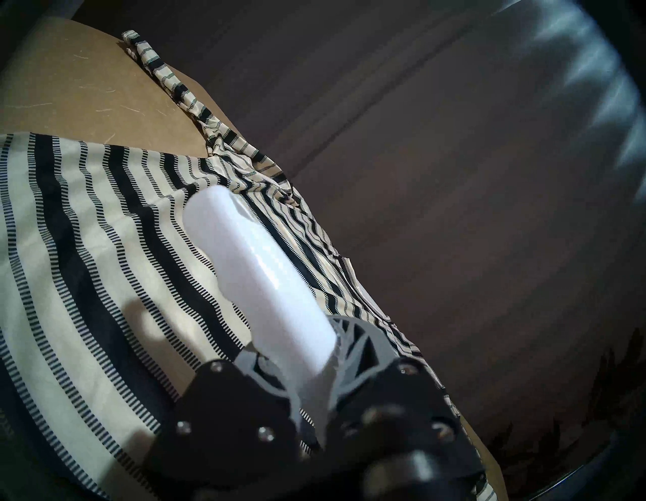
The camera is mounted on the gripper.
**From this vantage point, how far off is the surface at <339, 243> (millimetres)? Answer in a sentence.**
Looking through the camera, the surface at <339, 243> is about 1090 millimetres away.

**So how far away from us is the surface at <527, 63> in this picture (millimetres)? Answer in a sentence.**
From the viewpoint of this photo, the surface at <527, 63> is 787 millimetres away.

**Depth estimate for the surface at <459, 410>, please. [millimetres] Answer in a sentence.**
In camera coordinates, the surface at <459, 410> has a depth of 1052 millimetres.

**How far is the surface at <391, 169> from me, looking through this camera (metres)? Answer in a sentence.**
The distance from the camera to the surface at <391, 169> is 0.989 metres.

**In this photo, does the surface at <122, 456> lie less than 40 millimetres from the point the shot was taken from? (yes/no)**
no

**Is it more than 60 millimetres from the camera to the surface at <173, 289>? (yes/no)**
yes

